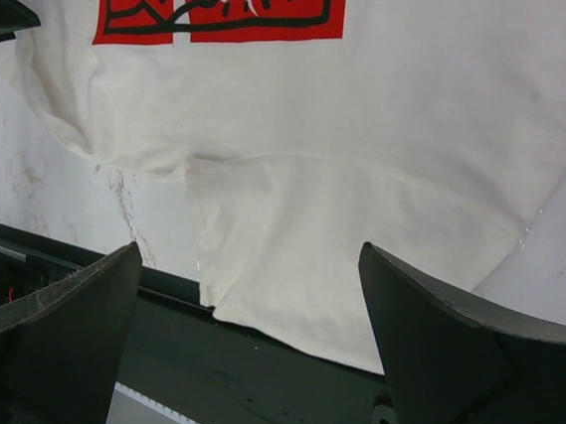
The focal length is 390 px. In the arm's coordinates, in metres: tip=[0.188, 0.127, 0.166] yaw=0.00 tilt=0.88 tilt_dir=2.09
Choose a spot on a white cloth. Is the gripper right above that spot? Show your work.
White cloth: at (440, 94)
Spot straight below the gripper: (361, 203)
Gap right in the picture ≈ 0.049 m
Gap up in the picture ≈ 0.074 m
Picture right, in the arm's axes = (cos(yaw), sin(yaw)) = (cos(0.00), sin(0.00)) = (1.000, 0.000)
Picture up, in the arm's axes = (-sin(yaw), cos(yaw)) = (0.000, 1.000)
Move = gap right × picture right + gap up × picture up = 0.049 × (1.000, 0.000) + 0.074 × (0.000, 1.000) = (0.049, 0.074) m
Goal = tip + move = (0.188, 0.127) + (0.049, 0.074) = (0.237, 0.201) m
Length of the move = √(0.049² + 0.074²) = 0.089 m
Lined up (within 0.02 m)? 0.089 ≥ 0.02, so no
